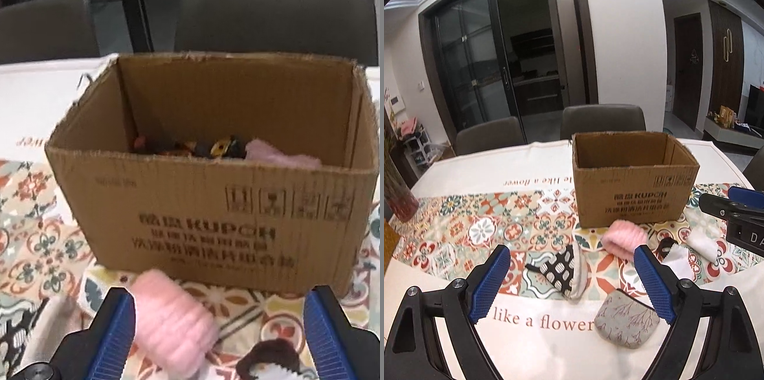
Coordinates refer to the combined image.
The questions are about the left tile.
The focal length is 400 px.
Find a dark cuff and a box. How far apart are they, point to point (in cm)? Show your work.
Dark cuff: at (280, 353), depth ≈ 29.1 cm
Box: at (232, 218), depth ≈ 27.3 cm
Offset in the image plane ≈ 11.5 cm
Depth offset = 29.1 − 27.3 = 1.8 cm
Total distance = √(offset in the image plane² + depth offset²) = √(11.5² + 1.8²) = 11.6 cm
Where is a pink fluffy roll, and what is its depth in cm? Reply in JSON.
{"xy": [177, 325], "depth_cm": 28.1}
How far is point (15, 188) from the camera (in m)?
0.480
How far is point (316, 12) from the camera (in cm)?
64.0
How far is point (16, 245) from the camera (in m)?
0.411
